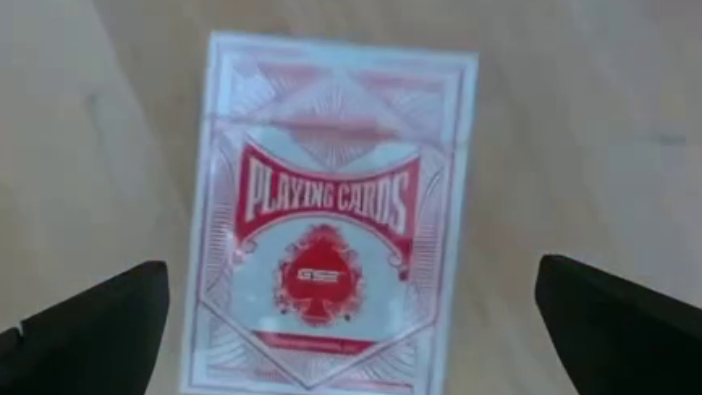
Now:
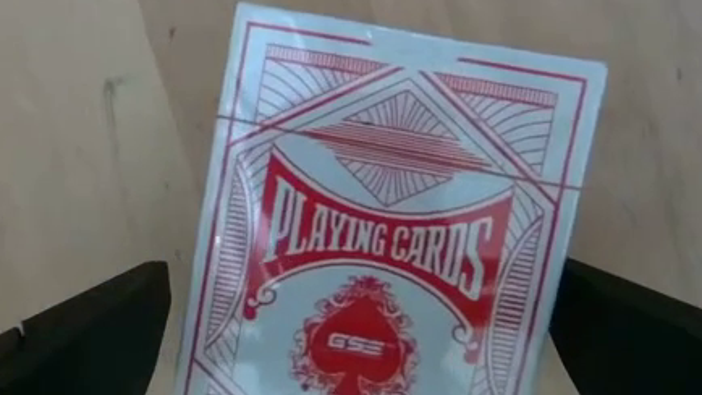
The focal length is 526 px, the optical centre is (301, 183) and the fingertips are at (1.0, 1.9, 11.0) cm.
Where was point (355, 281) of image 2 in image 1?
[313, 228]
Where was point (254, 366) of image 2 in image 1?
[244, 301]
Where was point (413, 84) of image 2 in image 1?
[341, 82]
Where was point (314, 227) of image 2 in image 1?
[280, 191]
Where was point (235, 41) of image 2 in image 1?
[210, 61]
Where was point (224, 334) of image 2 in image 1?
[220, 278]
